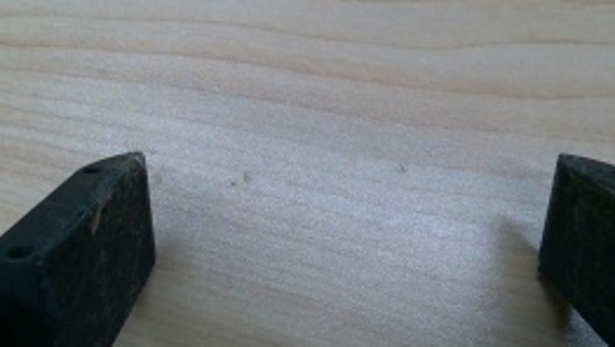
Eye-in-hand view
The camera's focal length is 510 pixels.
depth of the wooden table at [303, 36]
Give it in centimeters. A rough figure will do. Approximately 13cm.
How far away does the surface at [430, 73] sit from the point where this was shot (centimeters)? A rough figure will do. Approximately 13cm.
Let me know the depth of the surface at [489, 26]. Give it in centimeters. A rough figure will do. Approximately 13cm.
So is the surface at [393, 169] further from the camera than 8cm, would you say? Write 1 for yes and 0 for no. 1
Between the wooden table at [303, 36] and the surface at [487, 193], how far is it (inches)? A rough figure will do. Approximately 2in.
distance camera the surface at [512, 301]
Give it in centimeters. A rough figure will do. Approximately 10cm.
